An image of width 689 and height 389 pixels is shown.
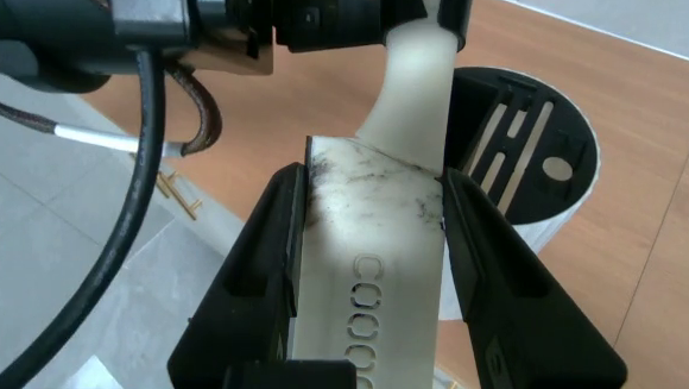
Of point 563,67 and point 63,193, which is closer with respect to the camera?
point 563,67

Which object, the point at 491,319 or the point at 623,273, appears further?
the point at 623,273

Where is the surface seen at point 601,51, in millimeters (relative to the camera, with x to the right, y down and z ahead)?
(431, -240, 648)

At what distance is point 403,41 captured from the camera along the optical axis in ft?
0.45

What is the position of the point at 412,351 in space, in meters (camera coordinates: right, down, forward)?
(0.021, 0.049, 0.122)

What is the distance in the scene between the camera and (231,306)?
8.1cm

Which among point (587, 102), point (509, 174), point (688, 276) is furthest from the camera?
point (587, 102)

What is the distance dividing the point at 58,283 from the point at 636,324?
54.62 inches

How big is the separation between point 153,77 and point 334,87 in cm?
52.8

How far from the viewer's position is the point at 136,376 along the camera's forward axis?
48.54 inches

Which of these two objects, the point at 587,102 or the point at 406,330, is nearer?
the point at 406,330

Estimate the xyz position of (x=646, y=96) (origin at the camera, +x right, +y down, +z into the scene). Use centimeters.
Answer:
(46.2, -14.9, 59.0)

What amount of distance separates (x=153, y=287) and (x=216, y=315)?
149.1 cm

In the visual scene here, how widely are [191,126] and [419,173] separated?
0.54 metres

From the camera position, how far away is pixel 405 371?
0.12 m

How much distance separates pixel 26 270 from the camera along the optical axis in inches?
41.68

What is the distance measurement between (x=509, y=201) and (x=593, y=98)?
460 millimetres

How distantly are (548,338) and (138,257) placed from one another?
5.213 ft

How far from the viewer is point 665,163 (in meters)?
0.52

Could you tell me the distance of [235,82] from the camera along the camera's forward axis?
0.66 m

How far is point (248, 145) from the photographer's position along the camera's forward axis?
0.57 metres

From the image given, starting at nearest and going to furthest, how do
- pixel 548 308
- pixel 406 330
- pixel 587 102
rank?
pixel 548 308 → pixel 406 330 → pixel 587 102

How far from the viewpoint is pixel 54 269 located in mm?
1119
